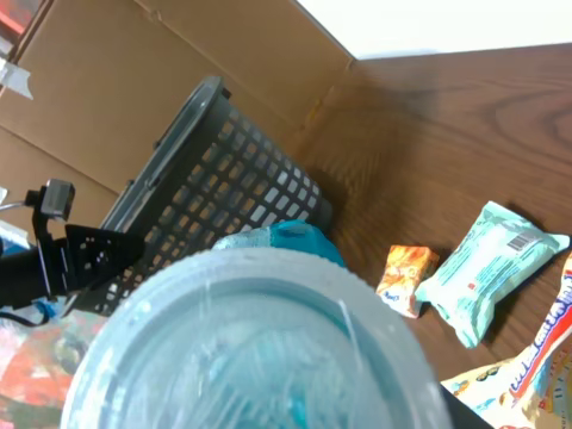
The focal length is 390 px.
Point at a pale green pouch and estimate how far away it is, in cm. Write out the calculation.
Pixel: (503, 249)
Opposite edges: (442, 317), (529, 222)
Apparent size = √((529 − 442)² + (317 − 222)²) = 129 px
True size ≈ 11.6 cm
Depth = focal length × true size ÷ apparent size = 390 × 11.6 ÷ 129 = 35.1 cm
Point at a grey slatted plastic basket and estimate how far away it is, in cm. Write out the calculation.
Pixel: (221, 185)
Opposite edges: (91, 311), (275, 145)
Apparent size = √((275 − 91)² + (311 − 145)²) = 248 px
True size ≈ 35.3 cm
Depth = focal length × true size ÷ apparent size = 390 × 35.3 ÷ 248 = 55.5 cm
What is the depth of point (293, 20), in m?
0.87
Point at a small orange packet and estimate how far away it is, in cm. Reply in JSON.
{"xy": [411, 261], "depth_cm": 41.7}
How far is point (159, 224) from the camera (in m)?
0.54
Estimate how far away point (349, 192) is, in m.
0.64
